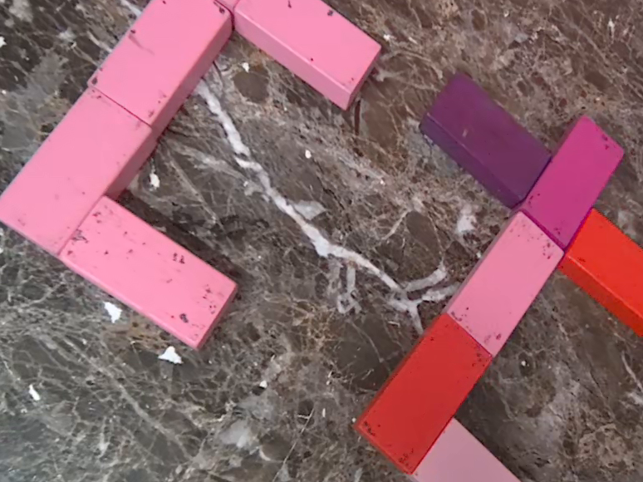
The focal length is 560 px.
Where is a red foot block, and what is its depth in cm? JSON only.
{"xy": [407, 415], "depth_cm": 23.7}
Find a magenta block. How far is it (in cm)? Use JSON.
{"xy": [573, 180], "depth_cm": 27.3}
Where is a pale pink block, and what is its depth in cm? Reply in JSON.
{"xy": [463, 478], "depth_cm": 23.8}
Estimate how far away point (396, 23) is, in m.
0.279
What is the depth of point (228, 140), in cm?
24.9
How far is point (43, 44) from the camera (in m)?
0.236
